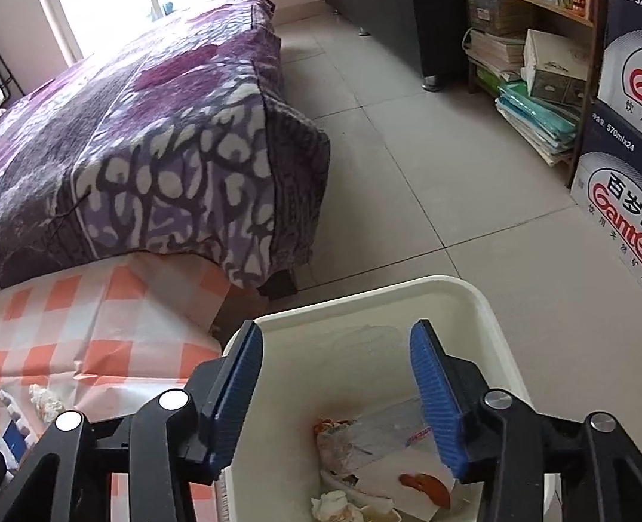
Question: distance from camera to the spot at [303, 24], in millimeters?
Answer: 1835 mm

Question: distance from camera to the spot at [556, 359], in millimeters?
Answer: 466 mm

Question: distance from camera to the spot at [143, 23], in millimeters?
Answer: 1885 mm

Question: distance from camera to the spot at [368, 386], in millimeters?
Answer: 424 mm

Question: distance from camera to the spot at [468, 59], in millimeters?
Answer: 900 mm

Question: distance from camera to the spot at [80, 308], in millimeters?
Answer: 374 mm

